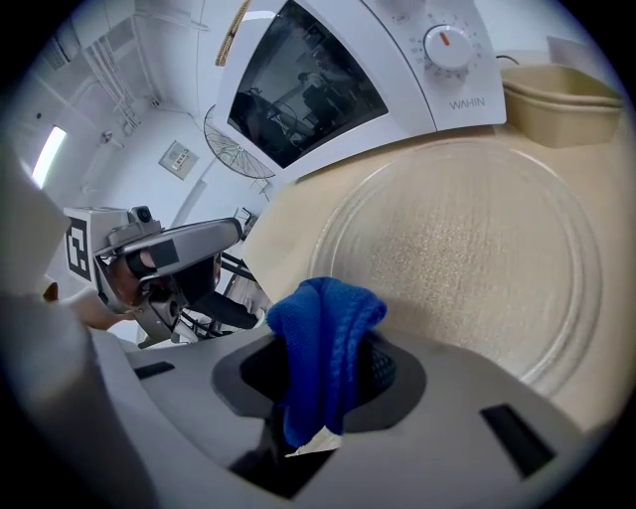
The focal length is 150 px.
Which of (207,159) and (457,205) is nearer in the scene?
(457,205)

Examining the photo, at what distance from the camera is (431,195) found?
0.371 feet

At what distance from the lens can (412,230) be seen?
11.4cm

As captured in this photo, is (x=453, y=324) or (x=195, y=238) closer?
(x=453, y=324)

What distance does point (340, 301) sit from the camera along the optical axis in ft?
0.293

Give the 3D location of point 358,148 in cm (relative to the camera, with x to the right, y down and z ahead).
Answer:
(5.6, -15.1, 19.6)

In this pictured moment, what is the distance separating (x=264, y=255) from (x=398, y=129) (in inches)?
12.08

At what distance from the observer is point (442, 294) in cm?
7.9

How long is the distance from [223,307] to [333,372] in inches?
65.23

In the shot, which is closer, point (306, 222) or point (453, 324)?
point (453, 324)

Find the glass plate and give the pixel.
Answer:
[477,249]

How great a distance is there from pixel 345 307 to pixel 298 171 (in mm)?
320

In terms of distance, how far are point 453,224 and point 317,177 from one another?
276 mm

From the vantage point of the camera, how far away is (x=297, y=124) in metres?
0.199

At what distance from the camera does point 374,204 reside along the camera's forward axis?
15.7 cm

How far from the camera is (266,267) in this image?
0.269 m

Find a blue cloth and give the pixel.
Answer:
(324,323)

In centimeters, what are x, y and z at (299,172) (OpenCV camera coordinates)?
(-4.8, -17.7, 31.9)

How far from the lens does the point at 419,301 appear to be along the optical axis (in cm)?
8.8
